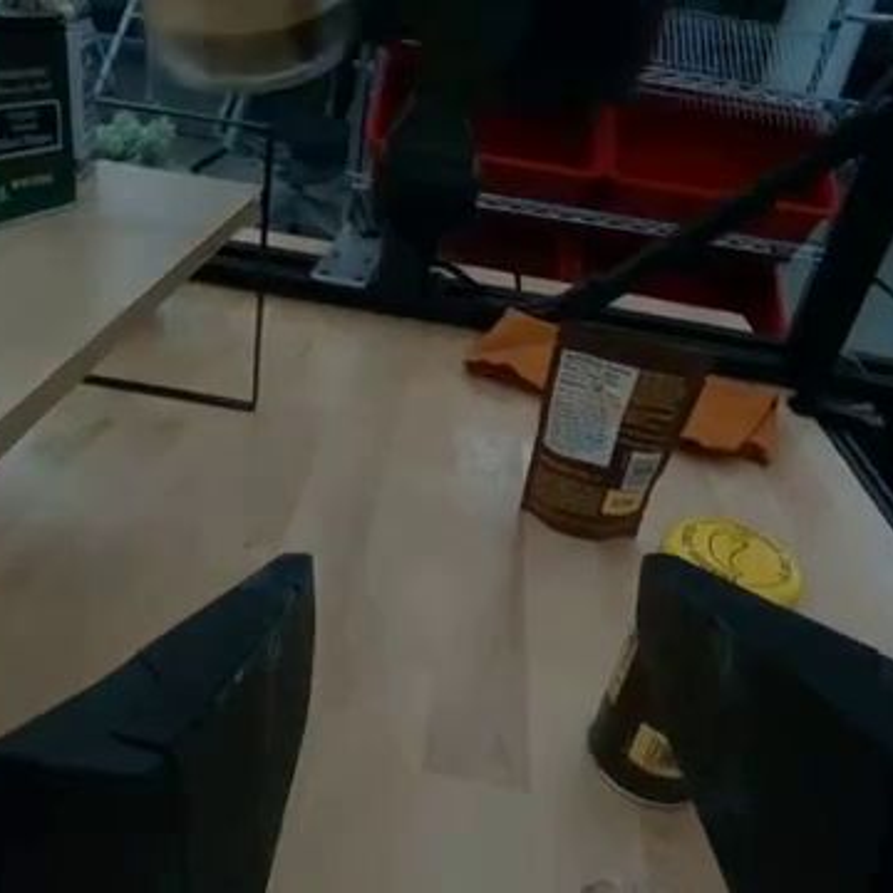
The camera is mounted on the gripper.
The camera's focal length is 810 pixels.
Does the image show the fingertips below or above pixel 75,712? Above.
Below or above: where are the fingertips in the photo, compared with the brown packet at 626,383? Below.
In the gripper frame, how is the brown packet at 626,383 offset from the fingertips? 103 mm to the right, then 54 mm down, then 312 mm forward.
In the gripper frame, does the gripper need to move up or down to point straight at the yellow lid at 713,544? Down.
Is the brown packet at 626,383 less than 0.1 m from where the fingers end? No.
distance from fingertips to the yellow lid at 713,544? 197 mm.
